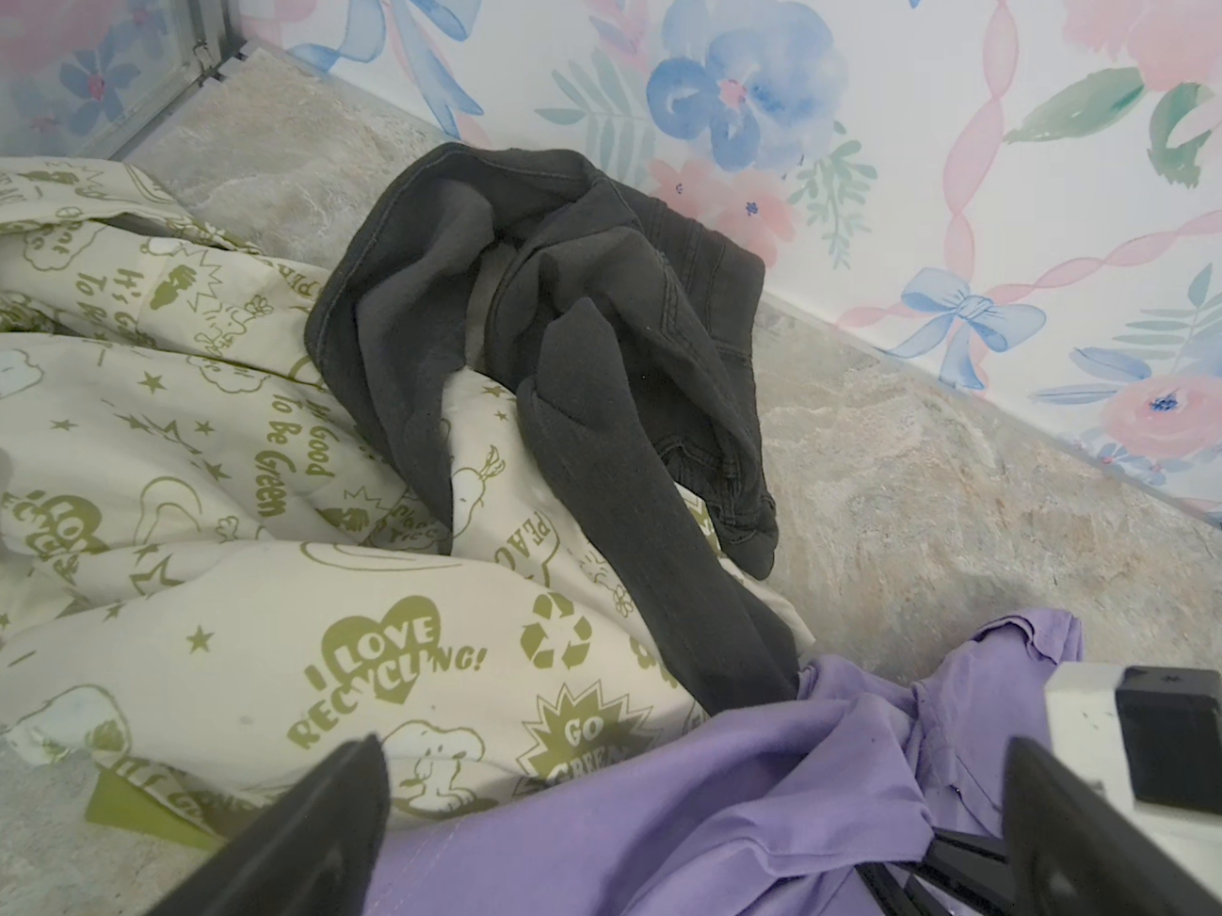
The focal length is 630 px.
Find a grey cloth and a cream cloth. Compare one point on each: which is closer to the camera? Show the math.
Grey cloth: at (583, 378), depth ≈ 31.6 cm
Cream cloth: at (140, 515), depth ≈ 23.6 cm
Compare the depths: 23.6 < 31.6
Closer: cream cloth
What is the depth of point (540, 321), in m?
0.40
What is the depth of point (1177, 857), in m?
0.18
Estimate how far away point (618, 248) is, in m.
0.41
